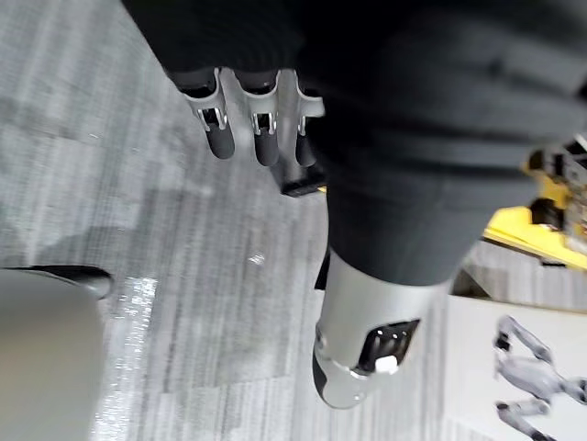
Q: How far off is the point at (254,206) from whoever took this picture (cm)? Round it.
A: Approx. 66 cm
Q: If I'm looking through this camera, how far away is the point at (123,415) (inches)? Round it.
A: Approx. 20 in
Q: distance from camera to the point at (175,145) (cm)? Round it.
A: Approx. 57 cm
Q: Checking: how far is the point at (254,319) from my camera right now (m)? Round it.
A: Approx. 0.66 m
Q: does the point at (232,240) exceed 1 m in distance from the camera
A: Nope
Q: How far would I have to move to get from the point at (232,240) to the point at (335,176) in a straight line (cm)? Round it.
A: Approx. 60 cm
